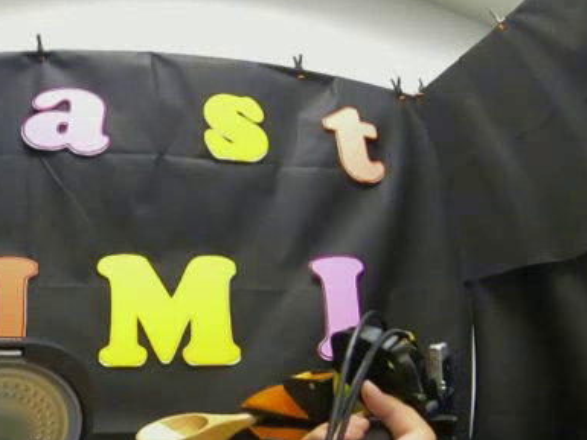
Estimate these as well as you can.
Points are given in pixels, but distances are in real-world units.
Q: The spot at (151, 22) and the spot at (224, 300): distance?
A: They're about 1.06 m apart.
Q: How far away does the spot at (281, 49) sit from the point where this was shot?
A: I'd estimate 1.63 m.
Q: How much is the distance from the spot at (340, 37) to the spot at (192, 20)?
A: My estimate is 0.57 m.
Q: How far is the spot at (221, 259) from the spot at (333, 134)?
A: My estimate is 0.58 m.
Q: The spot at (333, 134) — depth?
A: Somewhere near 1.46 m.
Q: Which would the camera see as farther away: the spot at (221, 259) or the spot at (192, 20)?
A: the spot at (192, 20)
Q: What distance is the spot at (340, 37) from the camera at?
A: The spot at (340, 37) sits about 1.80 m away.
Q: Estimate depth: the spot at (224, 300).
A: 1.14 m from the camera.
